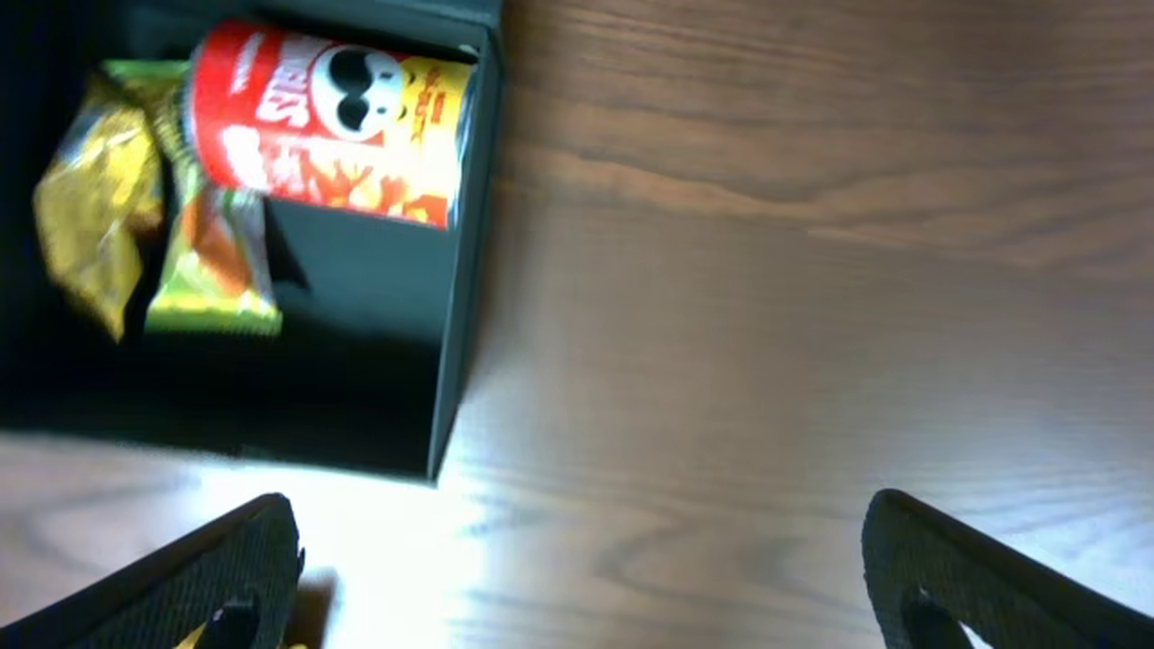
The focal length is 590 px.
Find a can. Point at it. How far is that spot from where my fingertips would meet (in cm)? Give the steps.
Where the fingertips would meet: at (570, 536), depth ≈ 9.5 cm
Can: at (327, 119), depth ≈ 21.4 cm
Ahead = object depth - fingertip depth = 21.4 - 9.5 = 11.9 cm
Right of the fingertips ≈ -9.0 cm
Down from the fingertips ≈ -10.9 cm
Straight-line distance = √(ahead² + right² + down²) = √(11.9² + (-9.0)² + (-10.9)²) = 18.5 cm
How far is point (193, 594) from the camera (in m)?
0.070
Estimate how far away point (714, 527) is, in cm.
34.9
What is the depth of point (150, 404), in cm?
26.6
